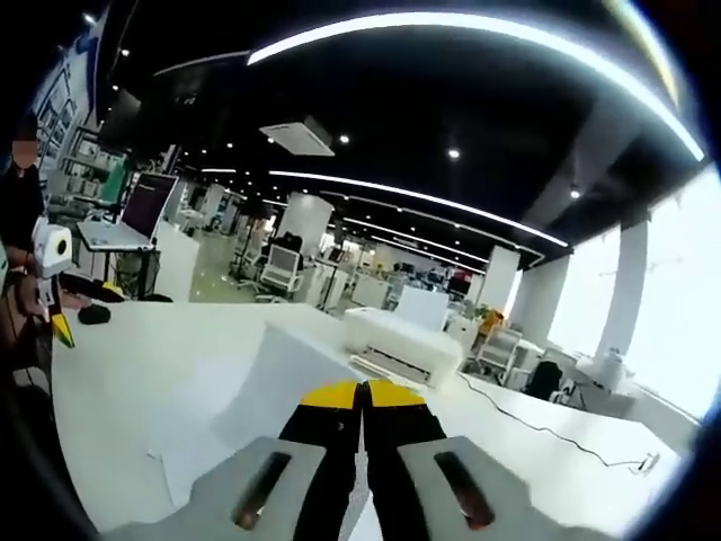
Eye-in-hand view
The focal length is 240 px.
sensor-to-spot at pixel column 475, row 337 distance: 2.97 metres
foreground pick, the spot at pixel column 377, row 282 vs the spot at pixel column 288, row 124: The spot at pixel column 288, row 124
z offset the spot at pixel column 223, row 189 from the spot at pixel column 310, row 274: 1.40 metres
camera depth of the spot at pixel column 316, row 203: 5.28 metres
straight-line distance the spot at pixel column 310, row 274 to the spot at pixel column 475, row 337: 2.64 metres
viewer distance to the spot at pixel column 457, row 278: 5.42 metres
